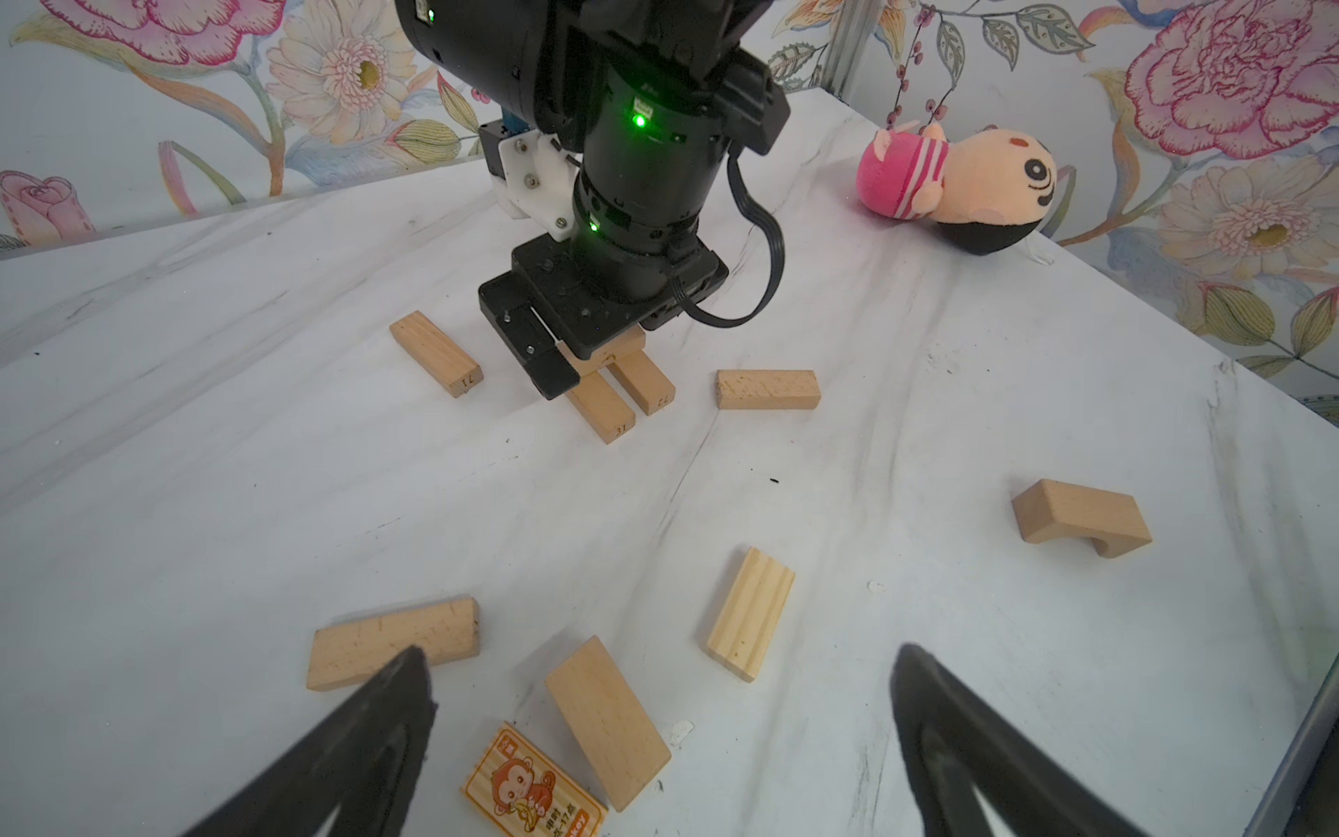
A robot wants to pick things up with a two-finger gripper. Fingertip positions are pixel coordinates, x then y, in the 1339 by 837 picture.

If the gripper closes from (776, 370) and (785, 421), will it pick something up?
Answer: Yes

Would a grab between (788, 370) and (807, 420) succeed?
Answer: Yes

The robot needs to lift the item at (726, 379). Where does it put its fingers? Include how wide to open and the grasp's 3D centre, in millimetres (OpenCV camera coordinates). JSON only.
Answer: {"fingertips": [[763, 365], [763, 425]], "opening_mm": 55, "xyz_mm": [76, -8, 356]}

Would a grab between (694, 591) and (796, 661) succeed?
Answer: Yes

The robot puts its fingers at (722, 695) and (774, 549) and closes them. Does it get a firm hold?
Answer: Yes

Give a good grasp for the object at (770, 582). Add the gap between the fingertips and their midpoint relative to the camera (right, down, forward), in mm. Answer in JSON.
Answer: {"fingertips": [[708, 588], [789, 641]], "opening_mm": 51, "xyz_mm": [48, 110, 266]}

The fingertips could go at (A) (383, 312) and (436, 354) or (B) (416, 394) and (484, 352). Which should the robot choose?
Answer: B

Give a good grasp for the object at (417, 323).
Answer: [[407, 377], [464, 340]]

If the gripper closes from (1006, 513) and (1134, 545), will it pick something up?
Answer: Yes

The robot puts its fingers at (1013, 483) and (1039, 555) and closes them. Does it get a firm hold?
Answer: Yes

